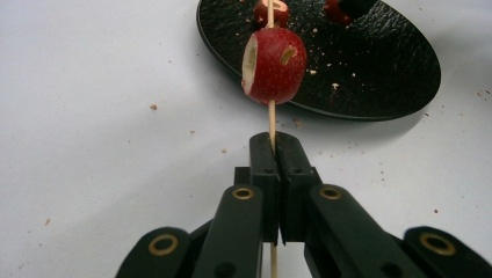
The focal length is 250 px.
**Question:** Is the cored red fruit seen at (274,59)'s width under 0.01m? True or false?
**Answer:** false

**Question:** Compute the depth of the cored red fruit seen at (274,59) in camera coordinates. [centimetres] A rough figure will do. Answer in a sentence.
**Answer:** Measured from the camera, the cored red fruit seen at (274,59) is 8cm away.

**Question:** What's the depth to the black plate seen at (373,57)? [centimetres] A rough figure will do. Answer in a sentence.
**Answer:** From the lens, the black plate seen at (373,57) is about 22cm away.

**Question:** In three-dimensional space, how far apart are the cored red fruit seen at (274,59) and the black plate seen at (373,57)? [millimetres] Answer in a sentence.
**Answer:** The cored red fruit seen at (274,59) and the black plate seen at (373,57) are 182mm apart.

